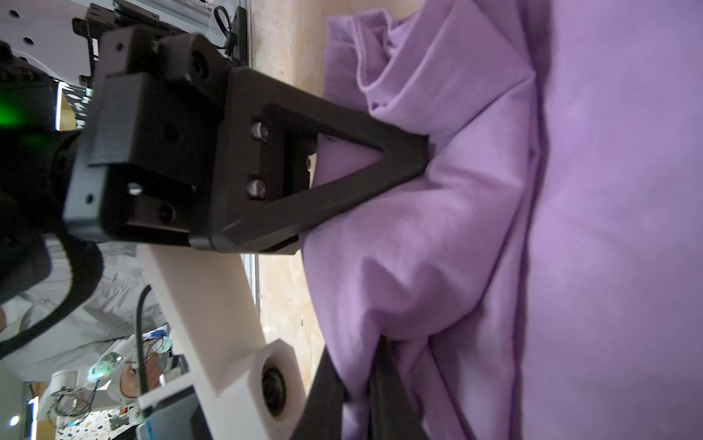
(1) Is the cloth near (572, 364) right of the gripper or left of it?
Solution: right
